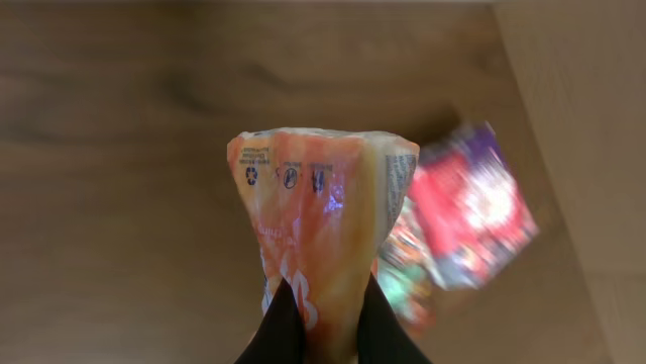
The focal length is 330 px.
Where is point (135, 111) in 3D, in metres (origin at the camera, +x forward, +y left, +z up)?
(0.242, 0.137, 0.051)

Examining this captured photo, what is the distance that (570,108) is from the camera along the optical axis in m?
0.427

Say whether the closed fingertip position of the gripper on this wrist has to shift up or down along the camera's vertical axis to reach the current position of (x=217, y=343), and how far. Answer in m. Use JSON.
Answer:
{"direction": "down", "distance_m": 0.085}

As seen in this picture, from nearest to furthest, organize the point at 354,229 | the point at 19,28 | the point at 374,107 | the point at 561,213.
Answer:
the point at 354,229 < the point at 19,28 < the point at 374,107 < the point at 561,213

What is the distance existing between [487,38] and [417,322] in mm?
401

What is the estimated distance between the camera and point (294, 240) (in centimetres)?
7.7

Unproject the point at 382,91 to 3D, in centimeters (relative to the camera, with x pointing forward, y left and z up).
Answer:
(35.7, -6.7, 9.7)

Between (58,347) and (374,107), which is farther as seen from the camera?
(374,107)

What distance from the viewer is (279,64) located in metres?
0.304

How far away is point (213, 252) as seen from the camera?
25.0 cm

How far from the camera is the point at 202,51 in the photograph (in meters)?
0.273

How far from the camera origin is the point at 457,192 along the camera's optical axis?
29.6 centimetres

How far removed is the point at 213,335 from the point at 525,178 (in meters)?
0.431

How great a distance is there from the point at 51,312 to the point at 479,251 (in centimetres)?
33.1

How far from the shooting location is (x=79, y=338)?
20.5 cm

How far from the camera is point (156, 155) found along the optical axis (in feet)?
0.800

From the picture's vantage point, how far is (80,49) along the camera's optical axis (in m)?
0.233

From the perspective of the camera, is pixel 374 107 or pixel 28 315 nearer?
pixel 28 315

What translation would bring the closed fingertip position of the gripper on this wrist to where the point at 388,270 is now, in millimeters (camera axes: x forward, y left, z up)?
(179, -57, -40)

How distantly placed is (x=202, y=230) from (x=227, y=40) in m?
0.164

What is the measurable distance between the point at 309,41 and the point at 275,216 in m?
0.285

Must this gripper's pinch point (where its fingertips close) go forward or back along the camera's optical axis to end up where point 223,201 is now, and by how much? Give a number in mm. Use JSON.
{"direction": "forward", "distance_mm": 165}

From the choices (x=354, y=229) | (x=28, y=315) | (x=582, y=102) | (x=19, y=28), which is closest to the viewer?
(x=354, y=229)

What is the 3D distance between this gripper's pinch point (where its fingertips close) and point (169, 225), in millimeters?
182

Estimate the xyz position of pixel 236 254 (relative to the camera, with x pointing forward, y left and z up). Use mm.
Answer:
(257, 66, -58)

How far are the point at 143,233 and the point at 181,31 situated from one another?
16.4cm

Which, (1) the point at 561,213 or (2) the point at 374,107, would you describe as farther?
(1) the point at 561,213
